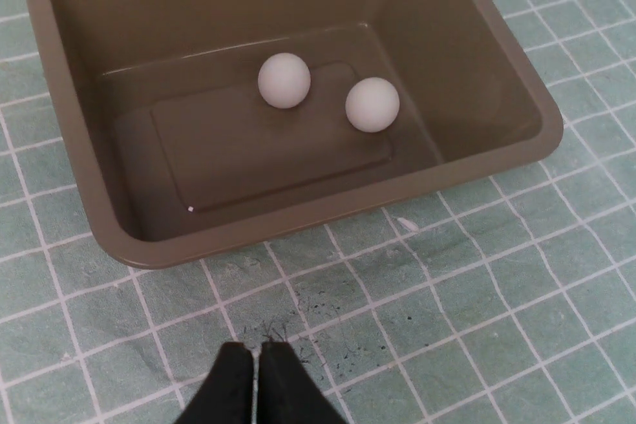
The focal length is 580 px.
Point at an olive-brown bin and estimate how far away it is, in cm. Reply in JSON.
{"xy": [74, 162], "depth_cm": 31.7}
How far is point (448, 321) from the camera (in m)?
0.404
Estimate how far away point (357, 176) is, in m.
0.441
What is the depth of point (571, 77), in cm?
51.9
